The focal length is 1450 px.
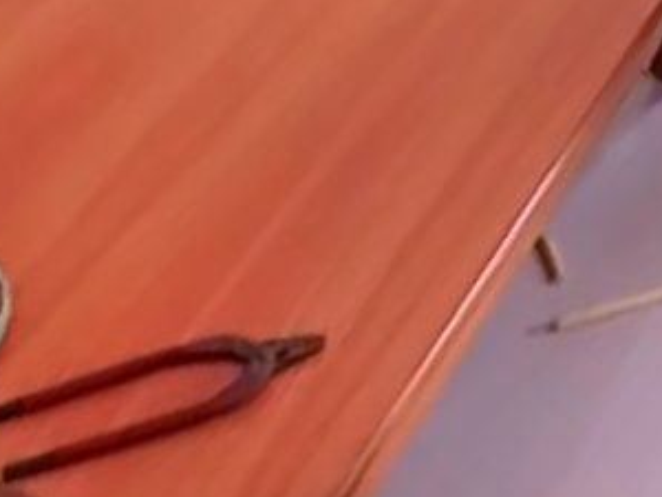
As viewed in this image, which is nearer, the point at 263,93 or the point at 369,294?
the point at 369,294

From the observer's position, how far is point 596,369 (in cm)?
104.7

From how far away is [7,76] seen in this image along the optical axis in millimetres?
888

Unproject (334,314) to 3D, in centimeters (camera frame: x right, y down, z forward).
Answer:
(0.2, 3.3, 73.8)

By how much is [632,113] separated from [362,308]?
1.692 feet

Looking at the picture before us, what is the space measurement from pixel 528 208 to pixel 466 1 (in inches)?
6.89

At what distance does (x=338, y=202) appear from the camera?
789 millimetres

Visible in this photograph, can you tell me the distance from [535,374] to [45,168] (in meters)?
0.385

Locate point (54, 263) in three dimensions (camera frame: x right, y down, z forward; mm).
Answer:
(-140, 8, 765)

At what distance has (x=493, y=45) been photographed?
858mm

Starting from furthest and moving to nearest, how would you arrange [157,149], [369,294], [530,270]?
[530,270] → [157,149] → [369,294]

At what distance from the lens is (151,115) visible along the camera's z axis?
2.744ft

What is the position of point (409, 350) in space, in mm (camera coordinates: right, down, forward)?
(39, 50, 718)

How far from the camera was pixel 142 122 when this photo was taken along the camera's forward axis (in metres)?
0.835

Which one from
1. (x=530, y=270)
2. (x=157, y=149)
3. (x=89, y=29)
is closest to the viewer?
(x=157, y=149)

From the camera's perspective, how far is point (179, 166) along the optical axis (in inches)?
32.00

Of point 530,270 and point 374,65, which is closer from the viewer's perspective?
point 374,65

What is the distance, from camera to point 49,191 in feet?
2.634

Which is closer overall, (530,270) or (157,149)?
(157,149)

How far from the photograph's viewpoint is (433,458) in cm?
100.7

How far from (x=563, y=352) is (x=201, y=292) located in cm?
35.5

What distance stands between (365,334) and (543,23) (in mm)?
260

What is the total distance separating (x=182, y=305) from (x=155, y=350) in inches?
1.17
